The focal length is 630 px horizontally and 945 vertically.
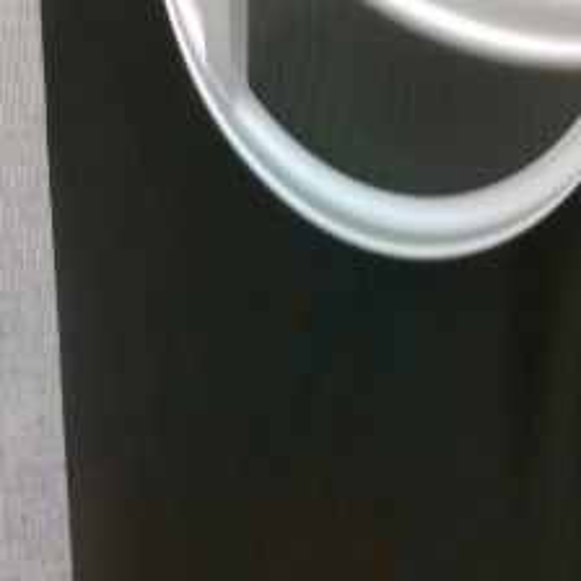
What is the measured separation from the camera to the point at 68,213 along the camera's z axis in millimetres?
344

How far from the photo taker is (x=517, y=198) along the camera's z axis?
1.156 feet

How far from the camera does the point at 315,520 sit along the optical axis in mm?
330

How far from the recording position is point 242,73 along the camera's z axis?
0.317m

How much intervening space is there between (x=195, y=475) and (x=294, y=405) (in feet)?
0.185

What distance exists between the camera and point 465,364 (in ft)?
1.148

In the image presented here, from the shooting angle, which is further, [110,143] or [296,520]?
[110,143]

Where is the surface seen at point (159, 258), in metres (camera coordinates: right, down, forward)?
(-0.076, -0.012, 0.344)

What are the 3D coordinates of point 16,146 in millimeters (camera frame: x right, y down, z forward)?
(-153, -52, 347)

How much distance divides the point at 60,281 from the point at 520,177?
25.1cm

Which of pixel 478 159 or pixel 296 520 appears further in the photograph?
pixel 478 159

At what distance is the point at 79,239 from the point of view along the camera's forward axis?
13.46 inches

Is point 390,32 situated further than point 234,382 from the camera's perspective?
Yes

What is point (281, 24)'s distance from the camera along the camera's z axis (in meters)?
0.352

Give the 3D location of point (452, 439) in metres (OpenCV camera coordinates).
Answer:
(0.082, 0.053, 0.343)

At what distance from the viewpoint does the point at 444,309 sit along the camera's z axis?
35.4cm

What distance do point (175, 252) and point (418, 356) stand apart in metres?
0.138

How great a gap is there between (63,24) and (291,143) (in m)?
0.138

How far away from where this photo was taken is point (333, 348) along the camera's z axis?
1.132ft

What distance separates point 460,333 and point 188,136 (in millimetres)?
168

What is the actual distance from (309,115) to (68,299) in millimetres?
144
